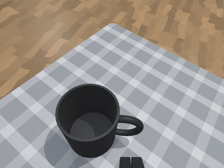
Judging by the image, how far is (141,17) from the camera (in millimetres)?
473

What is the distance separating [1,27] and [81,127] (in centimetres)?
34.5

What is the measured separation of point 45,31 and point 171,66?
0.323 metres

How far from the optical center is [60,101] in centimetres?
20.0

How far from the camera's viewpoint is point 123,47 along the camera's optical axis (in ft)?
1.279

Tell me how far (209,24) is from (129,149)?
45.4 cm

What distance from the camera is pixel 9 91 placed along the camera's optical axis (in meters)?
0.306

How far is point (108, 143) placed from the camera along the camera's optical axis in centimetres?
21.9

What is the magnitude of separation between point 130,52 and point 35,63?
0.212 metres

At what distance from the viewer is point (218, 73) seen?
1.176 ft

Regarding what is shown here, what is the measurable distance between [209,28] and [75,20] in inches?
15.47

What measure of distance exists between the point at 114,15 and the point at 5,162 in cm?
42.7

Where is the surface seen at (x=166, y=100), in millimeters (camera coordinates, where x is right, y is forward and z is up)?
(108, 307, -33)

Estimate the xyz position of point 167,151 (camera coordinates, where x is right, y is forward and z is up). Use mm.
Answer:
(89, 252, -108)

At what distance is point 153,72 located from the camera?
1.140ft

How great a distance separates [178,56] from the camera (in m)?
0.380

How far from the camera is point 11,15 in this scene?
1.457ft

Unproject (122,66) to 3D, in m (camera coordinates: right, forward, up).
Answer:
(0.023, 0.354, 0.039)
